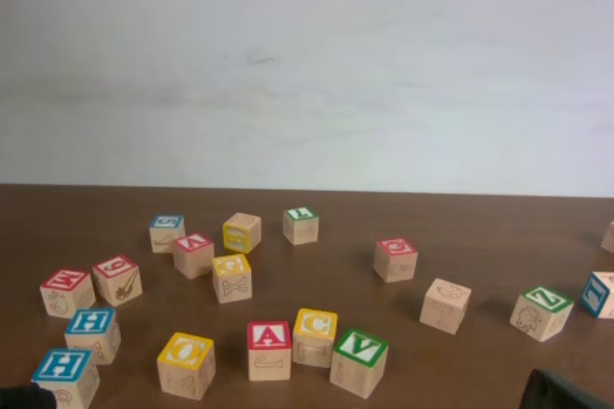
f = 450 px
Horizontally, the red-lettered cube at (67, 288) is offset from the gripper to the left.
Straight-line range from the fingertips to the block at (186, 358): 22 cm.
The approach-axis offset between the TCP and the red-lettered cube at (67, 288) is 24 cm.
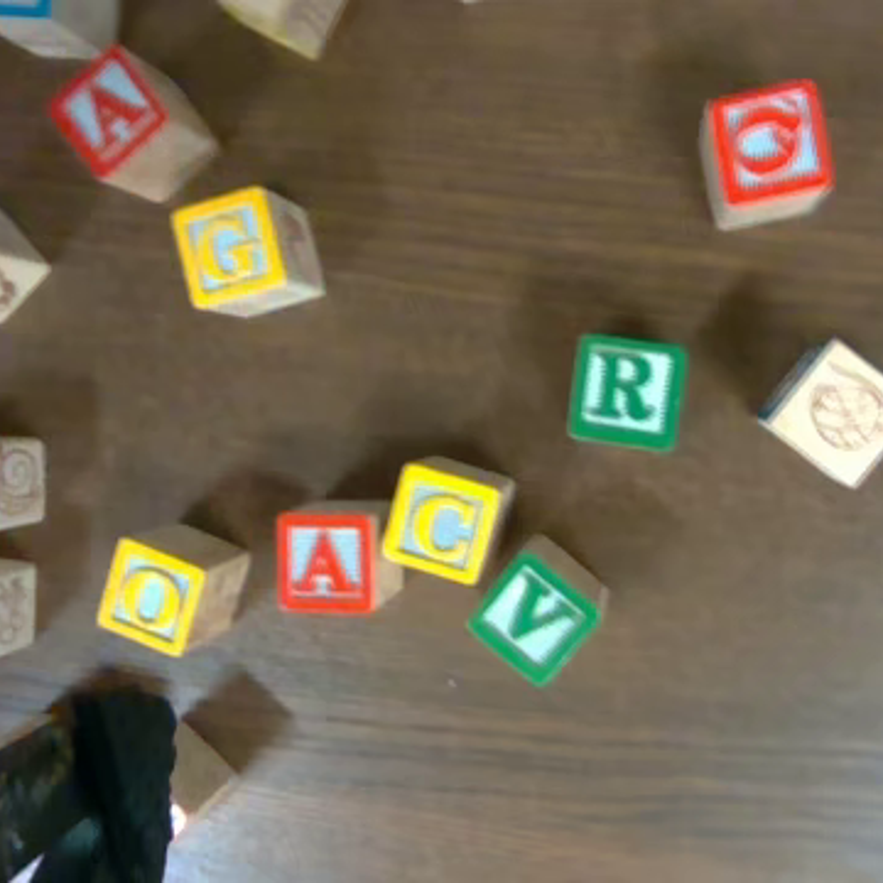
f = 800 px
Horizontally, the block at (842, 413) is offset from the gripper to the right.
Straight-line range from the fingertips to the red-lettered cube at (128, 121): 24 cm.
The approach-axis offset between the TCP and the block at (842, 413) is 13 cm.
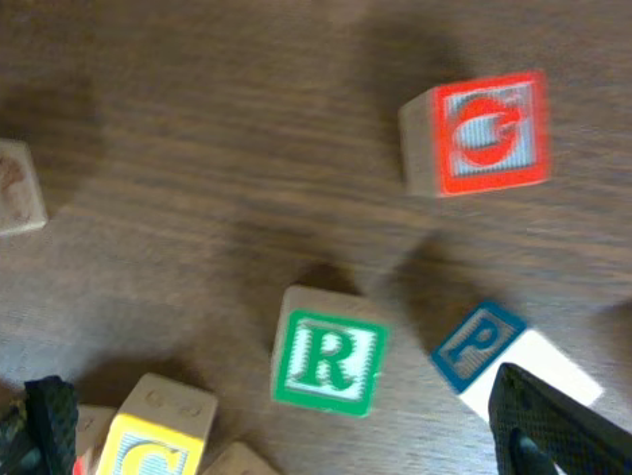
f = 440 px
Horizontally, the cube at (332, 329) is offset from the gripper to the right.
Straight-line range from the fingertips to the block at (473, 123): 9 cm.
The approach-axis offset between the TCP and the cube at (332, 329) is 3 cm.
